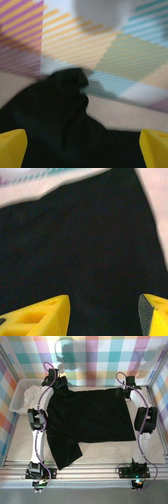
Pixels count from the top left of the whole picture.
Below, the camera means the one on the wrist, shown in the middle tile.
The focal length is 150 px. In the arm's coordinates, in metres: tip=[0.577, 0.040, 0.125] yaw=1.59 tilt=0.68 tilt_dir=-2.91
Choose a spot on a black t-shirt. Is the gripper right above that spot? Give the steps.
Black t-shirt: at (78, 239)
Spot straight below the gripper: (117, 289)
Offset right in the image ~ -0.053 m
Offset up in the image ~ 0.070 m
Image right, in the arm's axes = (cos(yaw), sin(yaw)) = (cos(1.59), sin(1.59)) = (-0.019, 1.000)
Image up, in the arm's axes = (-sin(yaw), cos(yaw)) = (-1.000, -0.019)
Move = offset right * image right + offset up * image up = -0.053 * (-0.019, 1.000) + 0.070 * (-1.000, -0.019) = (-0.069, -0.054) m
Target = tip + move = (0.577, 0.040) + (-0.069, -0.054) = (0.508, -0.014) m
Length of the move = sqrt((-0.069)**2 + (-0.054)**2) = 0.088 m
Lined up (within 0.02 m)? 0.088 >= 0.02, so no
